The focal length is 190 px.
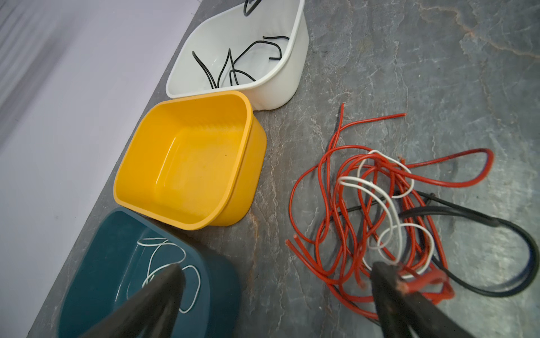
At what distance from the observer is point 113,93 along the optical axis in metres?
0.47

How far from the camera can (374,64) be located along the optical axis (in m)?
0.24

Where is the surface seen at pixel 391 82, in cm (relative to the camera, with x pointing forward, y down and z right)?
(22.2, -9.2, 13.7)

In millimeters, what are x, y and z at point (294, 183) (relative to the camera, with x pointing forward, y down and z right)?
(233, 19, 26)

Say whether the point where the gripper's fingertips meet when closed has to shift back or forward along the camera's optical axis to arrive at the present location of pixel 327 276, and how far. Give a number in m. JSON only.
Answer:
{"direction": "forward", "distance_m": 0.088}

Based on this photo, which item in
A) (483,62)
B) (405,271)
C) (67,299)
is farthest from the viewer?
(67,299)

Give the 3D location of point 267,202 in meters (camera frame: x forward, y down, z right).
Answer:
(0.241, 0.043, -0.008)

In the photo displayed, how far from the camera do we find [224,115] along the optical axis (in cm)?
29.4

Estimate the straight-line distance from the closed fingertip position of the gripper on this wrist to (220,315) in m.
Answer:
0.12

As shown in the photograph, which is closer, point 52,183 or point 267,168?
point 267,168

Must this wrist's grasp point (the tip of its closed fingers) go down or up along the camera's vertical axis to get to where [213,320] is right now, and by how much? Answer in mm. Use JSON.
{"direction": "down", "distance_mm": 71}

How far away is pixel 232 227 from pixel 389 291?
202 mm

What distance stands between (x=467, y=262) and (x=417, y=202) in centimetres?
5.1

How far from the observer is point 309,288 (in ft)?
0.62

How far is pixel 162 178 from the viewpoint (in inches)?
13.68

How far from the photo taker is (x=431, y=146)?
18.2 cm

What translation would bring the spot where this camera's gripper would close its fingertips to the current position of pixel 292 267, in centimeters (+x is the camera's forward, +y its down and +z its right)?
(10.7, 4.9, 2.1)

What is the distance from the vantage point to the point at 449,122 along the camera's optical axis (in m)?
0.18

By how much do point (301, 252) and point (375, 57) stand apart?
24.0 cm

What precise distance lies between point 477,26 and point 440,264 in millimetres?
233

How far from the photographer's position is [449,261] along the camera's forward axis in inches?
5.92

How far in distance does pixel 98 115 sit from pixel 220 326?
1.749 feet

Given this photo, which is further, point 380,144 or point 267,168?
point 267,168

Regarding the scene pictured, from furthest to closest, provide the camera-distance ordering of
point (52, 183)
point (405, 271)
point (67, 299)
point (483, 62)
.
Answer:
1. point (52, 183)
2. point (67, 299)
3. point (483, 62)
4. point (405, 271)

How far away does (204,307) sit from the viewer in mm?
157

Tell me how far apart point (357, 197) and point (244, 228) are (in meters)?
0.14

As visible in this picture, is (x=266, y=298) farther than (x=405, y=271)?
Yes
